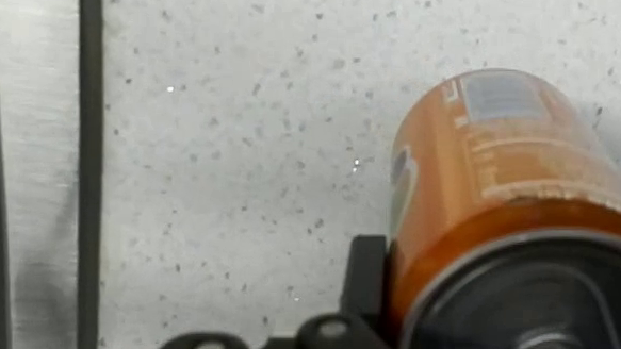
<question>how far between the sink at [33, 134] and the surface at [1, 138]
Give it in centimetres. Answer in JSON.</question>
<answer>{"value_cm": 1.0}</answer>
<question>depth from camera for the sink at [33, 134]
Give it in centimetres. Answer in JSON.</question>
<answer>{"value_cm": 25.6}</answer>
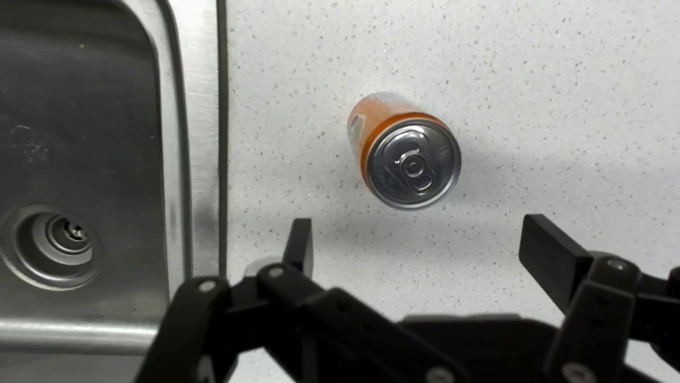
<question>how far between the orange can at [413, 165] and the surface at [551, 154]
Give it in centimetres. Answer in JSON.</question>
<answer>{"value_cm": 18.3}</answer>
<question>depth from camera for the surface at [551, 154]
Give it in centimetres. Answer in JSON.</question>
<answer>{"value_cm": 32.7}</answer>
